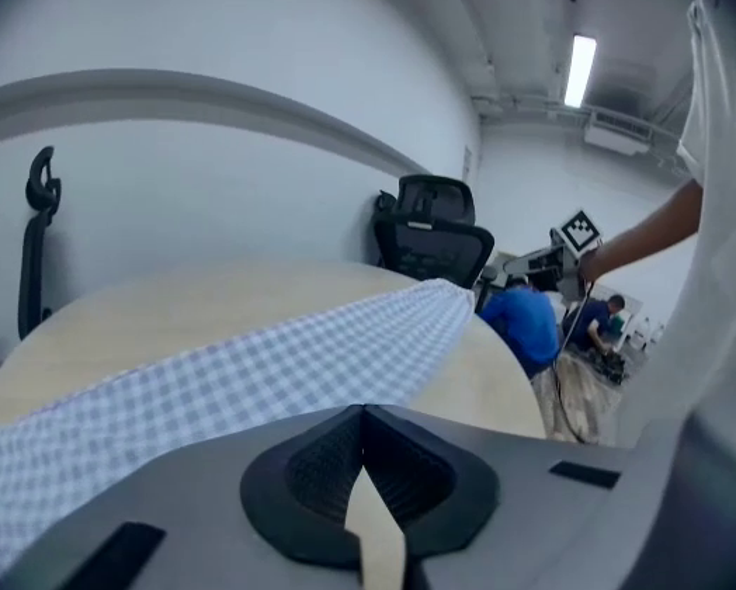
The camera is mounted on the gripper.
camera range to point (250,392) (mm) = 189
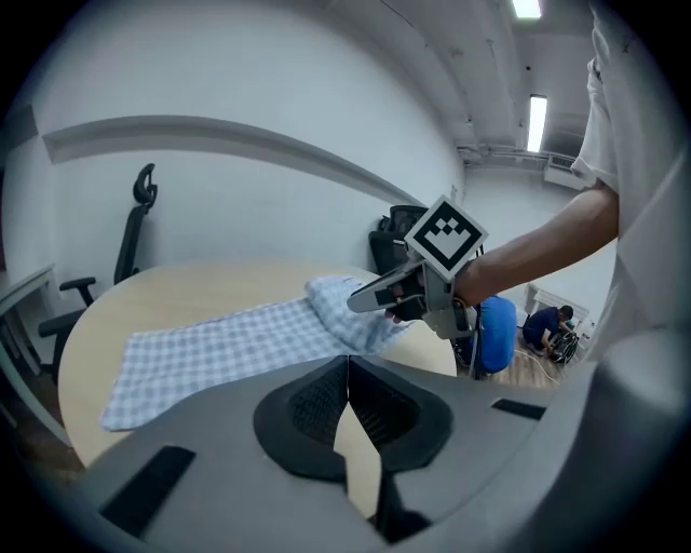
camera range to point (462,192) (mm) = 3122
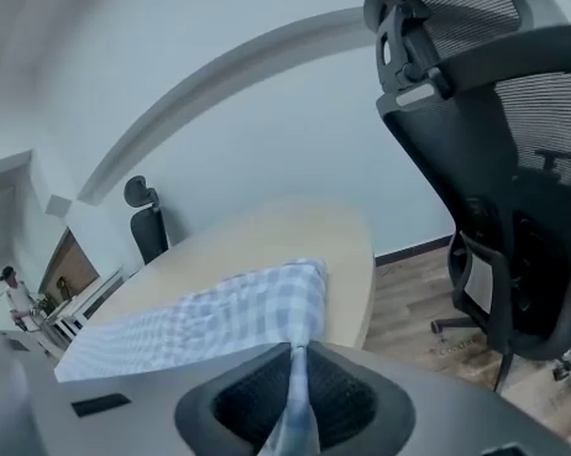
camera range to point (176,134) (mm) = 1039
